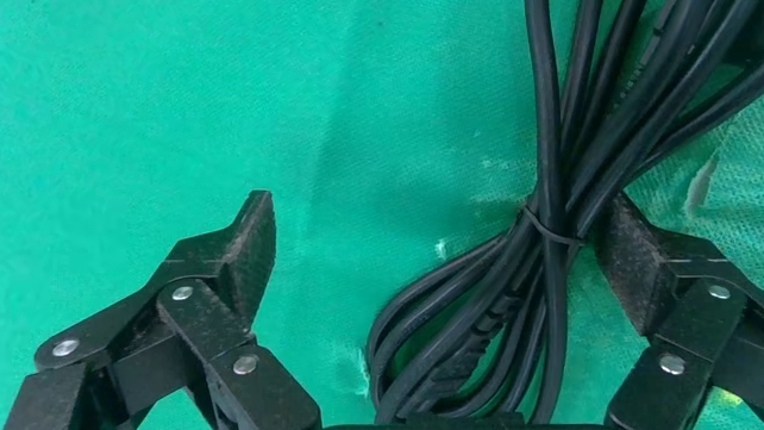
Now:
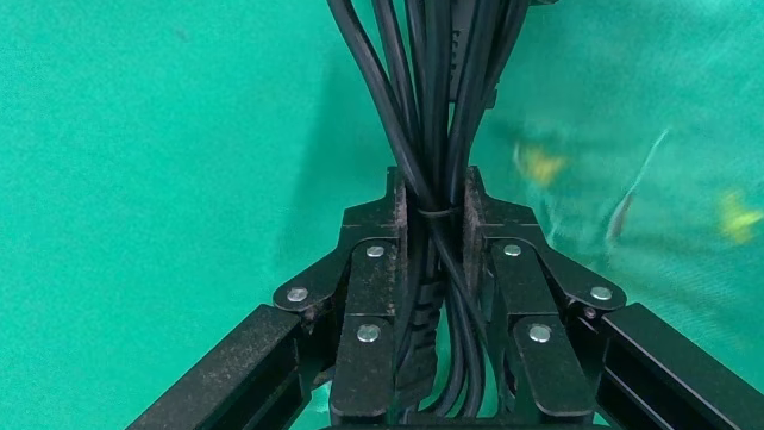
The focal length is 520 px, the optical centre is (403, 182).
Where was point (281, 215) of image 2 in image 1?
[291, 157]
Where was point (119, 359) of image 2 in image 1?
hidden
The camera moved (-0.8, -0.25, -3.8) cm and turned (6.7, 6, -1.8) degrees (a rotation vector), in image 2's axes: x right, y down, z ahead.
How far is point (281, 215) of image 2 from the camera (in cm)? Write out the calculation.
Same point in image 1: (291, 157)
Lens distortion: small
With the camera's turn undone = (291, 157) rotated by (-6.7, -6, 1.8) degrees = (232, 214)
Shift in x = 232 - 281 = -49 px
Pixels from centre = 232 - 403 = -171 px
Depth = (focal length * move right - pixels from centre * move ahead) / shift = (520 * (-0.8) - (-171) * (-3.8)) / (-49) = (-416 - 649.8) / (-49) = -1065.8 / (-49) = 21.8 cm
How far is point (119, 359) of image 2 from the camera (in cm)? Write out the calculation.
Same point in image 1: hidden, so can't triangulate
Depth by eye ~ 25.6 cm
